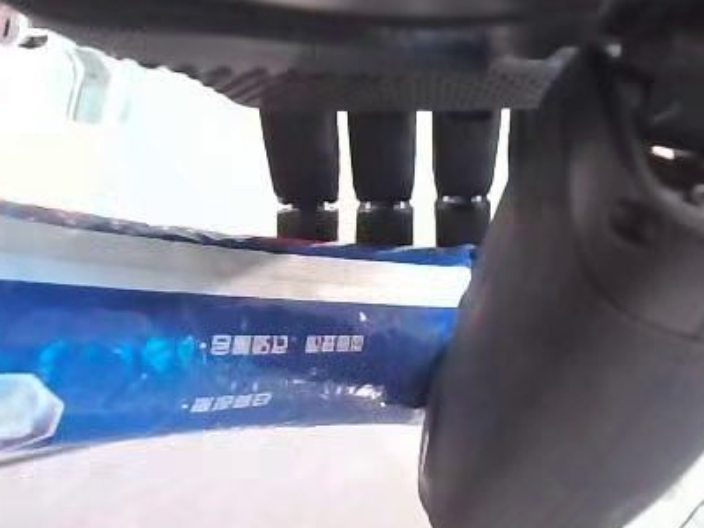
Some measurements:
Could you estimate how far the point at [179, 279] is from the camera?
Looks like 9.5 cm.
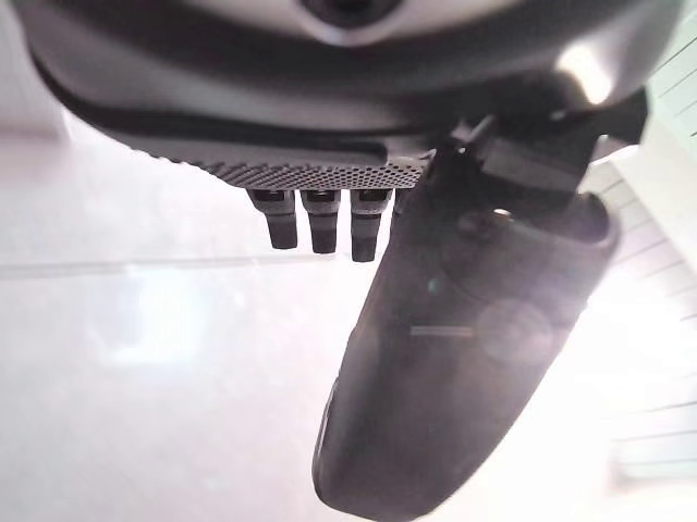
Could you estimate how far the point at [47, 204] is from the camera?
Looks like 56.0 cm.
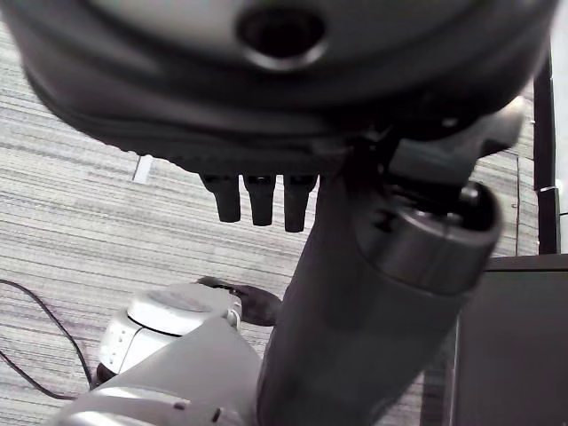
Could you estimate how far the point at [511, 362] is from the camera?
Looks like 29.9 cm.
